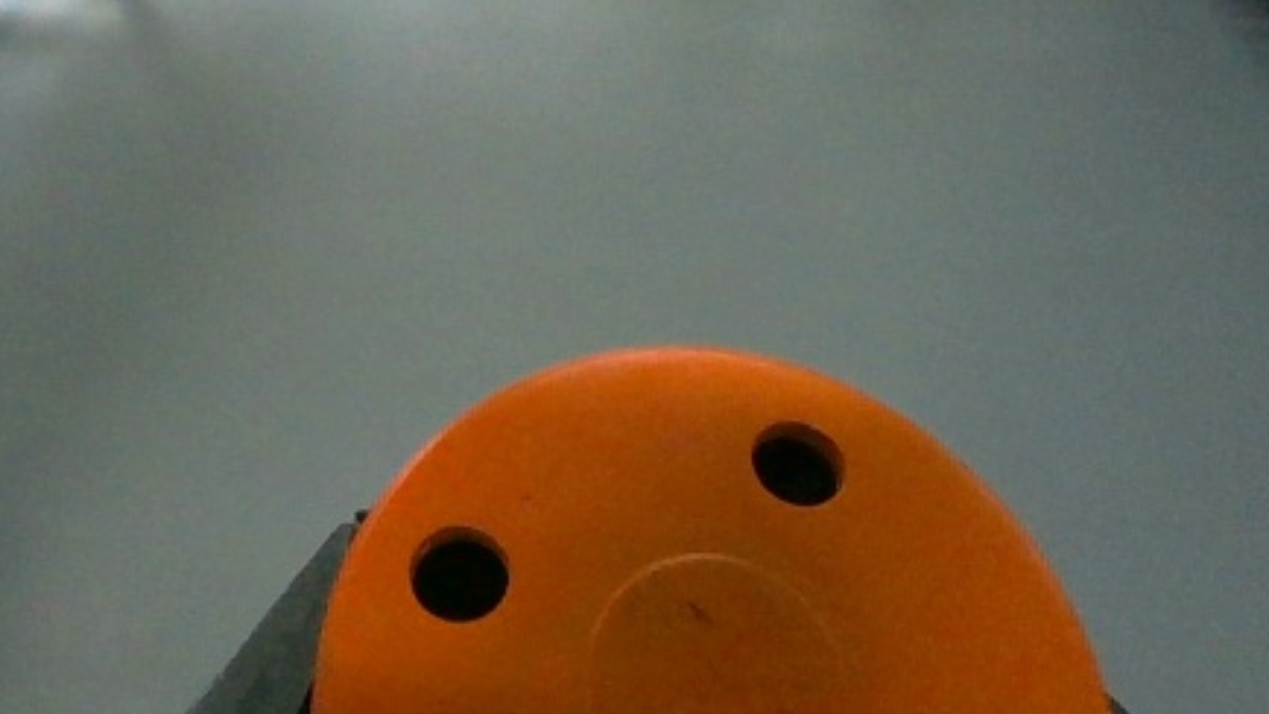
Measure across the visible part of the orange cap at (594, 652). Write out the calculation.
Physical span: about 4.4 cm
Endpoints: (317, 652), (1095, 652)
Apparent span = 1095 - 317 = 778 px
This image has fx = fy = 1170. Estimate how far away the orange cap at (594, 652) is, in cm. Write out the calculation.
Depth = focal length * physical span / apparent span = 1170 * 4.4 / 778 = 6.6 cm
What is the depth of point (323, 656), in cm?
6.3
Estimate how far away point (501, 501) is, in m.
0.07
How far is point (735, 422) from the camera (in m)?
0.07
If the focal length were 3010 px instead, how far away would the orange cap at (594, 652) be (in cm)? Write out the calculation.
Depth = focal length * physical span / apparent span = 3010 * 4.4 / 778 = 17.0 cm
